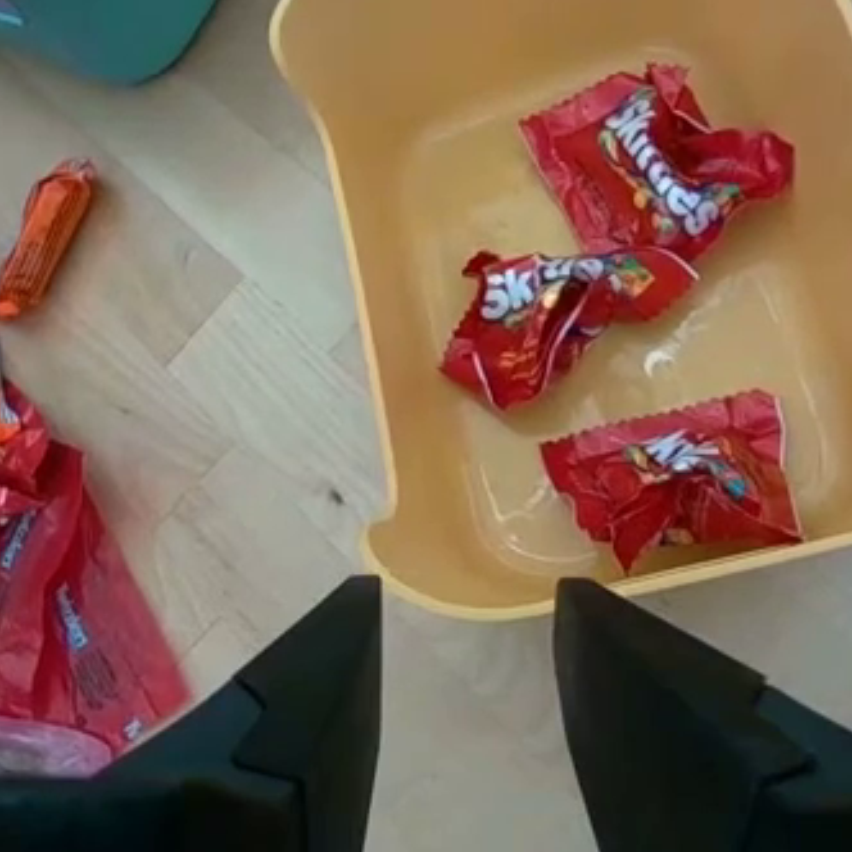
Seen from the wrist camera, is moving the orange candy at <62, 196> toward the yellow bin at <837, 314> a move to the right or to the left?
right
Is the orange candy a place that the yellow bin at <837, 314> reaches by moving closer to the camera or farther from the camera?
farther
